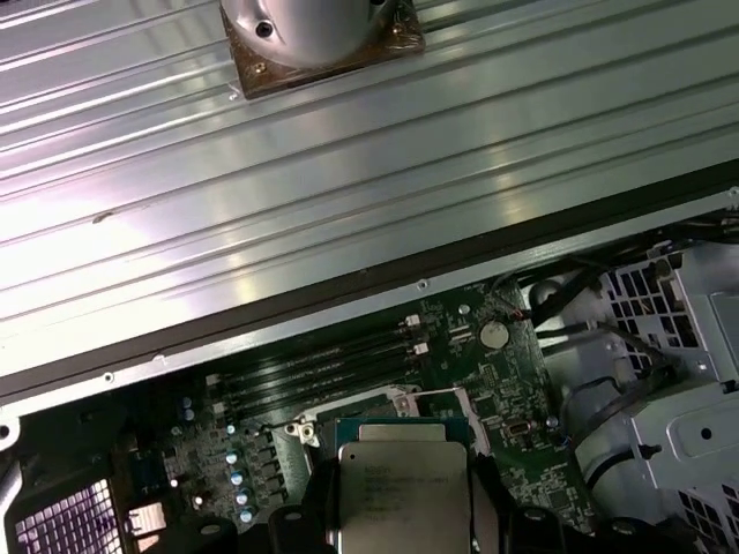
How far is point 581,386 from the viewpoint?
0.339 metres

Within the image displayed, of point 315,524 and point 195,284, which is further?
point 195,284

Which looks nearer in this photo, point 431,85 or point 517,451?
point 517,451

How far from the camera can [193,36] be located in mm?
401

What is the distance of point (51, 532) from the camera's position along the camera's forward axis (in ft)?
0.795

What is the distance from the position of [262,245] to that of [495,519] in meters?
0.302

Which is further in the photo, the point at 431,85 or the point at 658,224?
the point at 431,85

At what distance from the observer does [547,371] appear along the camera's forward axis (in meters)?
0.330

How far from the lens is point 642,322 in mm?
306

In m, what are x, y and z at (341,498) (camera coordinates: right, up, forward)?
(-0.009, -0.071, 0.150)

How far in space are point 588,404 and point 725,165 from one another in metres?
0.203

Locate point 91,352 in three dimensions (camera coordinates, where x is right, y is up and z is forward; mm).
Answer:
(-117, -29, 192)

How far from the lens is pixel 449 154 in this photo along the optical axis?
1.238 feet

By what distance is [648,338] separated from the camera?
303mm

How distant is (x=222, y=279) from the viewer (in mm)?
378

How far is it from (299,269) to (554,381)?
0.711 ft

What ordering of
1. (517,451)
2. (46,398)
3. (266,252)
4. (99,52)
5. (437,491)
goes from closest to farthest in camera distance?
1. (437,491)
2. (46,398)
3. (517,451)
4. (266,252)
5. (99,52)

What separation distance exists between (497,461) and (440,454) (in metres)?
0.195

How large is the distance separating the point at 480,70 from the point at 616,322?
0.231m

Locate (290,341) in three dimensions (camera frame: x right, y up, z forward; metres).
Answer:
(-0.057, -0.042, 0.339)

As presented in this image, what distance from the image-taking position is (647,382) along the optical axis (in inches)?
10.19

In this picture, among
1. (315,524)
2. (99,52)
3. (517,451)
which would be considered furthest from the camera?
(99,52)

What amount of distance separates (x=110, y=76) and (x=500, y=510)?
0.455 meters
